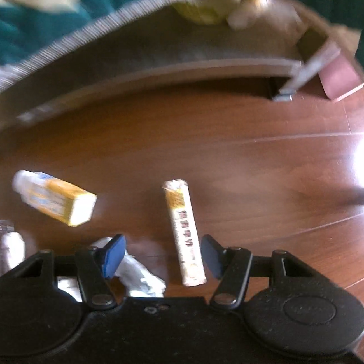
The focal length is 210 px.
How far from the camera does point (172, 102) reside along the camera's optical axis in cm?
28.2

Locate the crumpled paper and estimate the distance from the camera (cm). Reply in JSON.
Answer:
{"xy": [138, 274], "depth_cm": 23.4}

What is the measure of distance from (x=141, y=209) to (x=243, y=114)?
19.6cm

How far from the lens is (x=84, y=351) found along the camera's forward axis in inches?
1.26

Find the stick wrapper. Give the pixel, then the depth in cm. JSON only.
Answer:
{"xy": [184, 232], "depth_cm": 26.9}

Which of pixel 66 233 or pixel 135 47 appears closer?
pixel 135 47

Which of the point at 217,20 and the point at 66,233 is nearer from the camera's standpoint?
the point at 217,20

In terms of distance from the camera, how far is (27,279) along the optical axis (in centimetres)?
5.2

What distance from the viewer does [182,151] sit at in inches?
11.11

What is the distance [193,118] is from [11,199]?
355mm

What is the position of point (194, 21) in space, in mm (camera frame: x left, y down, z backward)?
(-18, -169, -172)

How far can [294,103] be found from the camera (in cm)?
27.6

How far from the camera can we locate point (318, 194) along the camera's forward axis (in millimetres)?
274

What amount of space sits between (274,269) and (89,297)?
69 mm

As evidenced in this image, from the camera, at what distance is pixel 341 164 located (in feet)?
0.892

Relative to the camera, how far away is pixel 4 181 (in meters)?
0.294

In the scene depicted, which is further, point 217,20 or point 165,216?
point 165,216

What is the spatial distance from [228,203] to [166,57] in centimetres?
19.8

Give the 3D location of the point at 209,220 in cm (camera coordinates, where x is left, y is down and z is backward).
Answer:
(-3.9, 5.3, -28.1)

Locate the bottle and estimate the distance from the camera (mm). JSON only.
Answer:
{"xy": [56, 198], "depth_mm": 240}
